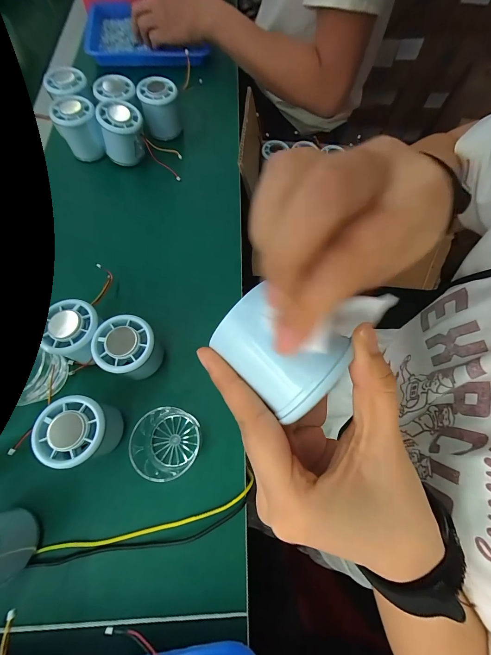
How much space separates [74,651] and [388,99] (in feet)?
5.44

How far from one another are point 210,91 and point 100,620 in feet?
2.24

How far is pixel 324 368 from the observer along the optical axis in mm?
113

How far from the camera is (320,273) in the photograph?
9.4 cm

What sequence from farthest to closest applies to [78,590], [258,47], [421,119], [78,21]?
[421,119] → [78,21] → [258,47] → [78,590]

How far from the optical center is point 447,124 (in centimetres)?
121.1

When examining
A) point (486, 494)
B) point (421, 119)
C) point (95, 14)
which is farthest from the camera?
point (421, 119)

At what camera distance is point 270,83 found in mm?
491

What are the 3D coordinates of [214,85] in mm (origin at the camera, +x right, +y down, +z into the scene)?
(-53, -412, 458)

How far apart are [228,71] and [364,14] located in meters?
0.23

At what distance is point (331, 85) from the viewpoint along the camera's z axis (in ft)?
1.46

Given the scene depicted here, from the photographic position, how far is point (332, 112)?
0.49m

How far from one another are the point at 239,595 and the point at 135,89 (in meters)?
0.63

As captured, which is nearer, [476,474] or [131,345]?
[476,474]

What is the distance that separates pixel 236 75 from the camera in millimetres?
499

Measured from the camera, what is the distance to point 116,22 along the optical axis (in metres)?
0.54

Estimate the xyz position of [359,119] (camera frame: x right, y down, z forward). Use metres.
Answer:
(0.475, -0.866, 1.119)

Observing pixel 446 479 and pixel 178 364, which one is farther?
pixel 178 364

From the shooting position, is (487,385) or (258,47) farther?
(258,47)

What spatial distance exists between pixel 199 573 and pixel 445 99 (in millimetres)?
1715

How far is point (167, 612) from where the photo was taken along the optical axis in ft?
0.77

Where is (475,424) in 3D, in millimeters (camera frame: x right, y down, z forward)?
(160, 67, 186)

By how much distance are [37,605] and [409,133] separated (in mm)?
1749
